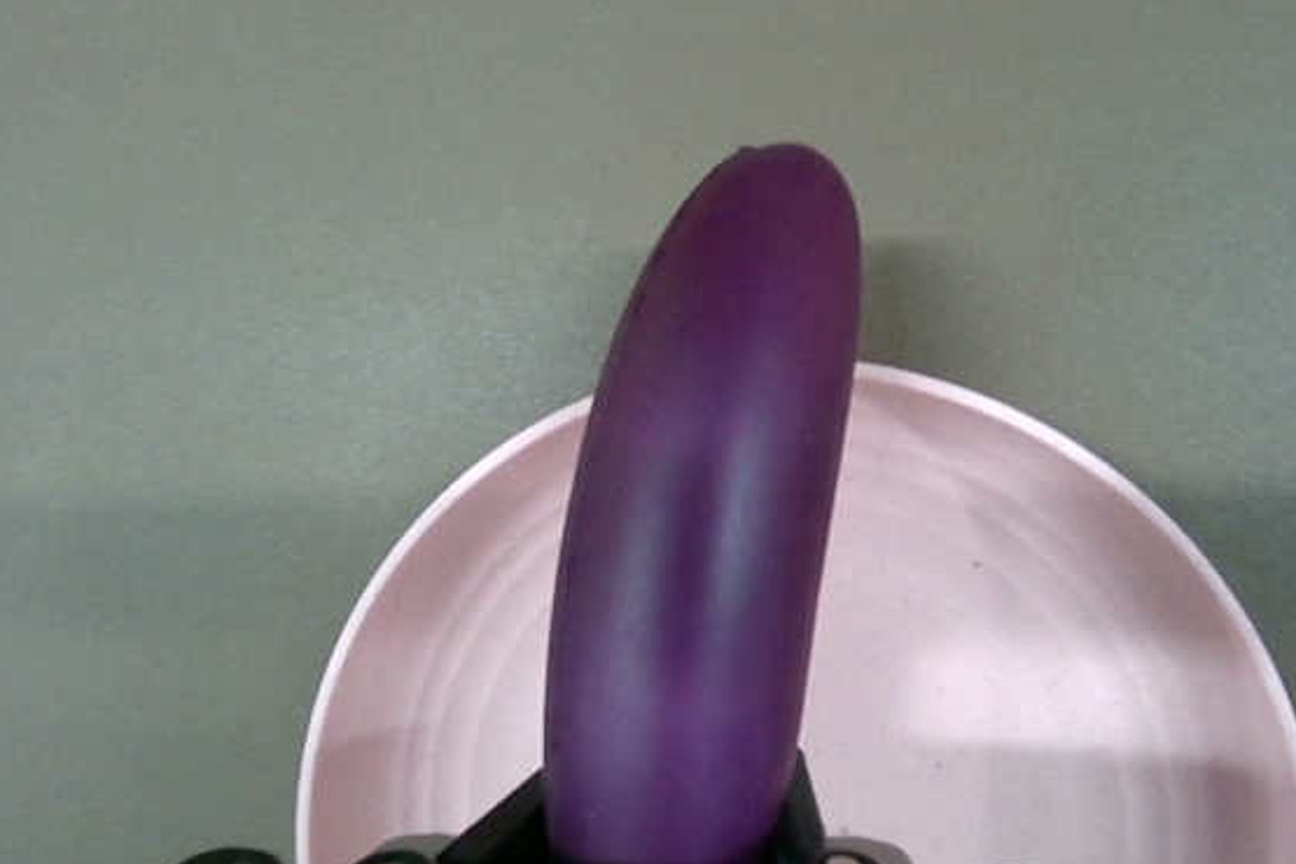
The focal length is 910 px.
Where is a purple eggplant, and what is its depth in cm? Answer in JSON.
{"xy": [699, 521], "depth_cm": 11.1}
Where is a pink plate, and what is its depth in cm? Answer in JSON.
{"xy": [1044, 692], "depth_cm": 18.9}
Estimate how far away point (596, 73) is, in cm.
20.1
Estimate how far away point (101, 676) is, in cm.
22.0
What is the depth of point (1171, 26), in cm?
18.6
